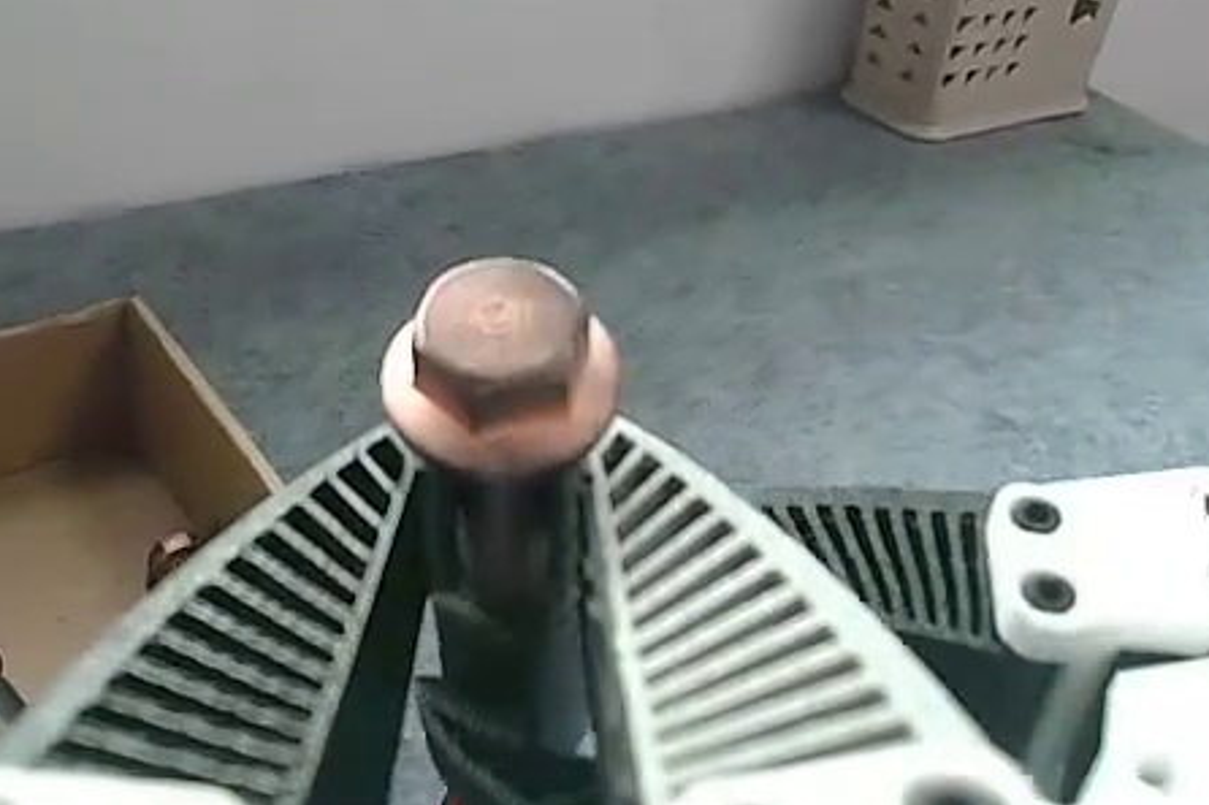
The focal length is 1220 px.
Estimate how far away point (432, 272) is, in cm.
49.5
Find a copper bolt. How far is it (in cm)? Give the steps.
Location: (502, 369)
Opposite edges: (425, 451), (578, 298)
Apparent span = √((578 − 425)² + (451 − 298)²) = 216 px
Physical span ≈ 1.9 cm
Depth = focal length × physical span / apparent span = 1220 × 1.9 / 216 = 10.7 cm
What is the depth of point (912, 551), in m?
0.143
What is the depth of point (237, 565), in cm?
10.6
